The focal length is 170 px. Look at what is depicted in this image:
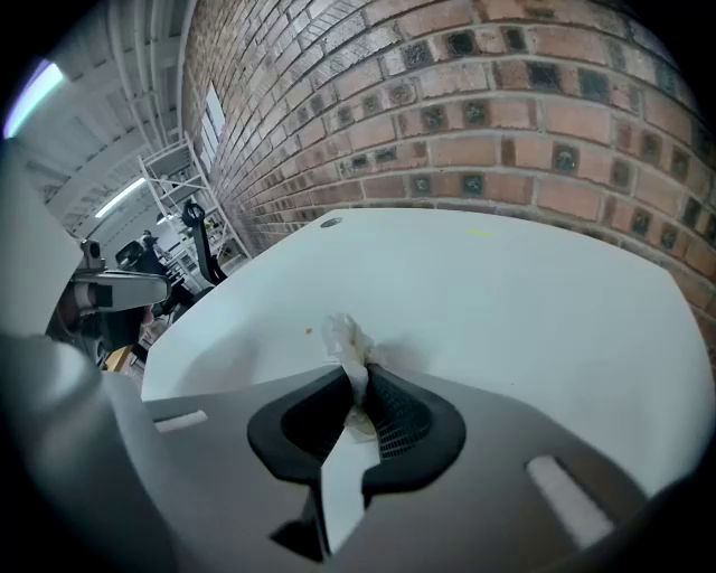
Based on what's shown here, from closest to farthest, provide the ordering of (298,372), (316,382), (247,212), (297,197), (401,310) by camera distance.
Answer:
(316,382), (298,372), (401,310), (297,197), (247,212)

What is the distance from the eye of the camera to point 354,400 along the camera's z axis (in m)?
0.094

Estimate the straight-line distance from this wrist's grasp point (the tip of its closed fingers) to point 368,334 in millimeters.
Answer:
33

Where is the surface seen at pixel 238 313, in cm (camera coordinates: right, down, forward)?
(-17.0, 4.4, 20.4)

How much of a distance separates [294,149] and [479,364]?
64.8cm

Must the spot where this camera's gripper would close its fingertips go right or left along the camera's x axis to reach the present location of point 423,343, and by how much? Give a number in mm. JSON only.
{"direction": "right", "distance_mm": 54}

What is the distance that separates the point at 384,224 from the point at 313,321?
0.724ft

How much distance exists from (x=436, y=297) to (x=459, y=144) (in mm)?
269

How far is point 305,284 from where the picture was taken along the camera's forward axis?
21.3 cm

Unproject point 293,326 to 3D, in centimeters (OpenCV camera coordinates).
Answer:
(-6.8, 4.5, 16.2)

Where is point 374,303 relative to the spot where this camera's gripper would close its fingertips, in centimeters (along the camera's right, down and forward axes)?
(2.1, -3.3, 5.2)

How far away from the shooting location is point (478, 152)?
0.199m

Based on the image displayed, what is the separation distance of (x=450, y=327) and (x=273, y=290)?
222mm

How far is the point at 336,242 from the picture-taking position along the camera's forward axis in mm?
292

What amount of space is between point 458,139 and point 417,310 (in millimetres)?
291

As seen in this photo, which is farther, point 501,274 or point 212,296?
point 212,296

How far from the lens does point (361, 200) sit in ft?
1.381

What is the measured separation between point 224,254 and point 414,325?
3.490 m

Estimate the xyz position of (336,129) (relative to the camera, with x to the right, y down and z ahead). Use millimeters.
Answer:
(-57, -365, 316)

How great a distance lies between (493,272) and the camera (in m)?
0.146

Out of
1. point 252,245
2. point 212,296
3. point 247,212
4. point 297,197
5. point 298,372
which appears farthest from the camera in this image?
point 252,245

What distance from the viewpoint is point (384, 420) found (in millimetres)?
77

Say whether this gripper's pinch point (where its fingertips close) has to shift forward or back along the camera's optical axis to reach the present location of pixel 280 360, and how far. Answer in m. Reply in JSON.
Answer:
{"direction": "forward", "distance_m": 0.027}

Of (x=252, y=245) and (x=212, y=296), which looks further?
(x=252, y=245)

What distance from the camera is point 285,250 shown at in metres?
0.334

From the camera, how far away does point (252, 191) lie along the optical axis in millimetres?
812

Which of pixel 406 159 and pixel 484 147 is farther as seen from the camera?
pixel 406 159
